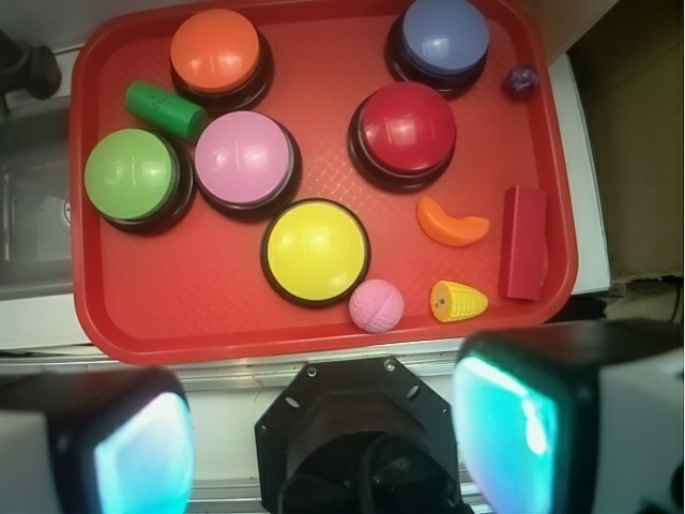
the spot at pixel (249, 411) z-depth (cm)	28.5
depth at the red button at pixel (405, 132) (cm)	25.9
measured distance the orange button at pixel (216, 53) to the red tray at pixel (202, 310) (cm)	20.1
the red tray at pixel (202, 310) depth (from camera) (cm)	28.7
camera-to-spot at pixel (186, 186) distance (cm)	27.8
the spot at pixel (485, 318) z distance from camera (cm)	28.3
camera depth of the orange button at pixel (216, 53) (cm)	26.2
